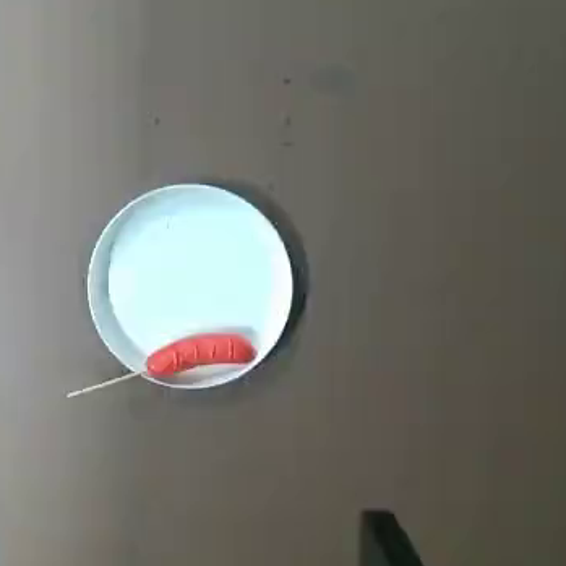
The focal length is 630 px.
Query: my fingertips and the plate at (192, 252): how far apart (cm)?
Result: 43.1cm
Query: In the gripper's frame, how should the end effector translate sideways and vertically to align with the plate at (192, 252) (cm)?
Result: 1.4cm to the left, 4.6cm up
